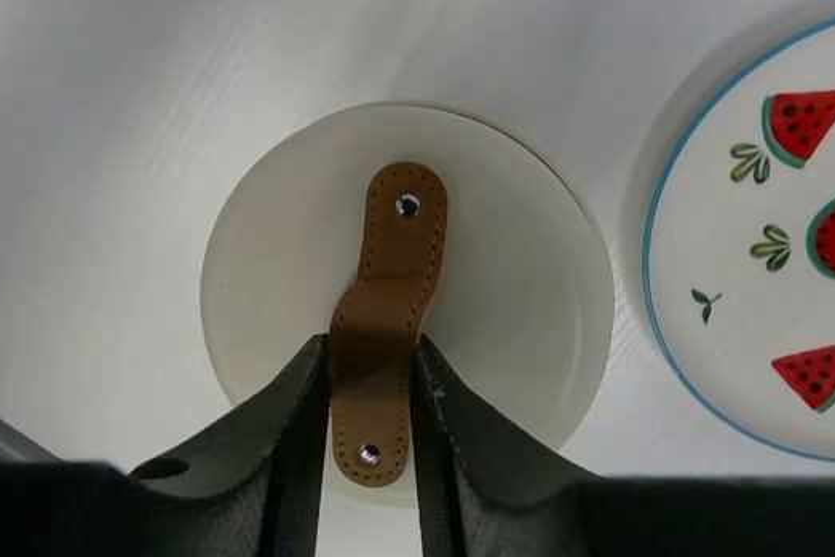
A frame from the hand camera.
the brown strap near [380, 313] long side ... 0.079 metres
